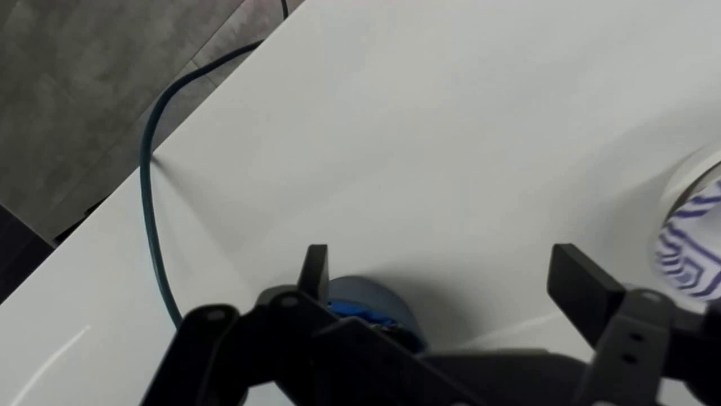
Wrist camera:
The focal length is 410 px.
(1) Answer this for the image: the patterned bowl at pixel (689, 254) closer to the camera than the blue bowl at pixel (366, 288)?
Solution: Yes.
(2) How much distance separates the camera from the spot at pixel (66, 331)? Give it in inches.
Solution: ~22.8 in.
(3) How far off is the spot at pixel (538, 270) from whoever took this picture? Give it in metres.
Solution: ~0.371 m.
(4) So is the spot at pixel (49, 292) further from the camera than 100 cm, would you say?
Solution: No.
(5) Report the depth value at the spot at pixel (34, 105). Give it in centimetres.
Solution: ~142.5 cm.
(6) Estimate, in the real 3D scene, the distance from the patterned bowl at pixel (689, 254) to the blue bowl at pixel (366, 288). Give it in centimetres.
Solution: ~23.9 cm.
